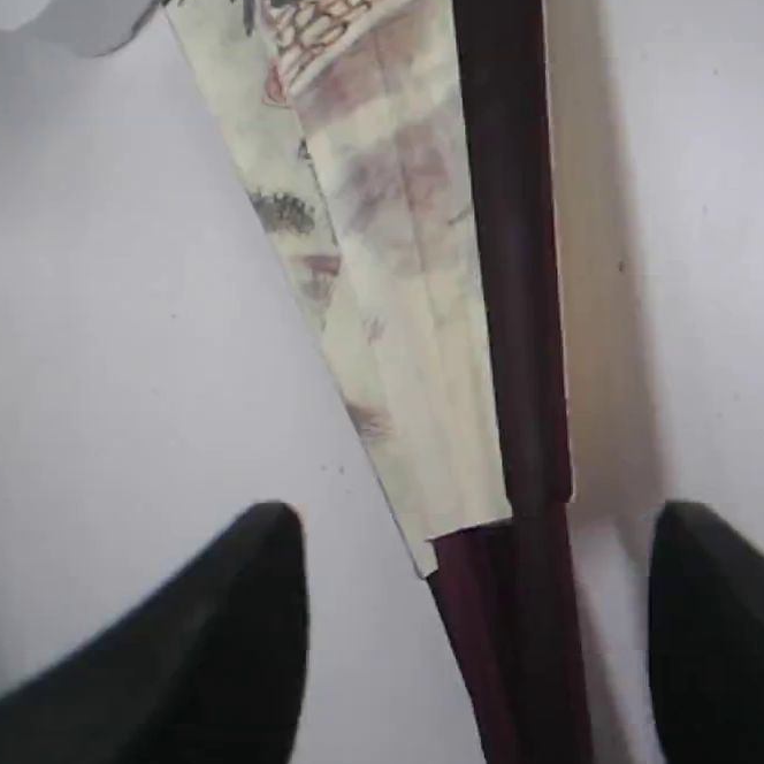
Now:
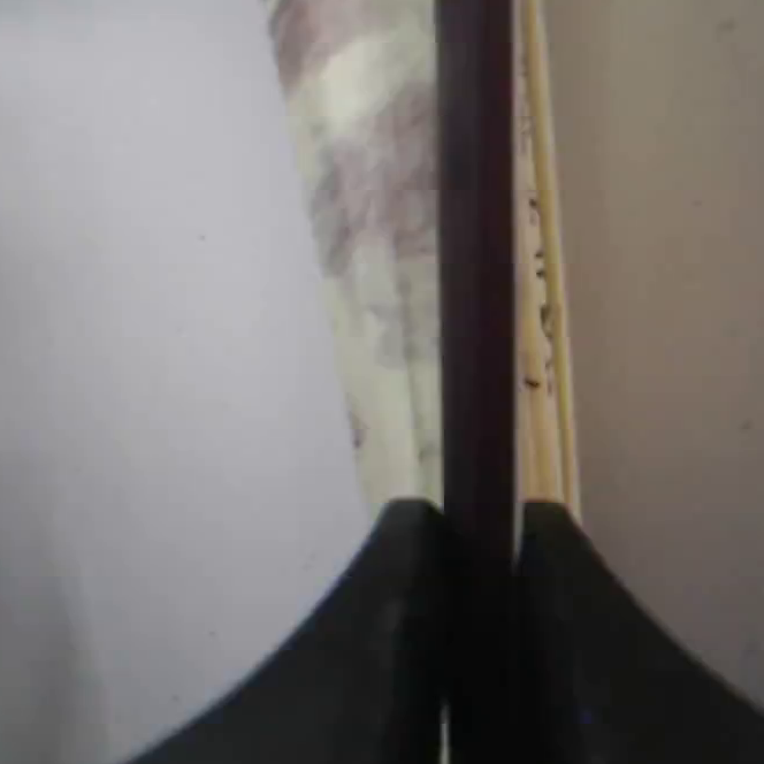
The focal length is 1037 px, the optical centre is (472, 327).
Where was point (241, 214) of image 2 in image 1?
[202, 309]
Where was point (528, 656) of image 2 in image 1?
on the gripper
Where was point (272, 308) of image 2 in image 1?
[224, 376]
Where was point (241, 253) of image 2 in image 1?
[200, 339]
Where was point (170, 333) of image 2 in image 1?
[136, 412]
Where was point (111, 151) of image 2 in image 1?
[93, 277]
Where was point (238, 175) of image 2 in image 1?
[202, 280]
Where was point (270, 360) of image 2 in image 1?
[221, 416]
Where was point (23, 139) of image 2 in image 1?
[11, 278]
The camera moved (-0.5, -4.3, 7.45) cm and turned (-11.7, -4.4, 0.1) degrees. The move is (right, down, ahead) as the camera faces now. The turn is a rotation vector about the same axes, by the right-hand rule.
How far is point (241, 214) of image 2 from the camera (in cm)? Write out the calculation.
Match in image 1: (202, 309)
Lens distortion: small
With the camera's turn undone = (202, 309) rotated by (11.7, 4.4, -0.1) degrees = (280, 96)
Disparity in y = 96 - 214 = -118 px
Pixels from centre = 96 - 327 = -231 px
Depth = (focal length × move down - pixels from centre × move ahead) / disparity = (1037 × (-4.3) - (-231) × 7.45) / (-118) = (-4459.1 - (-1720.95)) / (-118) = -2738.15 / (-118) = 23.2 cm
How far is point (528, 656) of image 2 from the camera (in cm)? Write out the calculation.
Match in image 1: it moves with the camera, so can't triangulate
Depth ≈ 8.1 cm
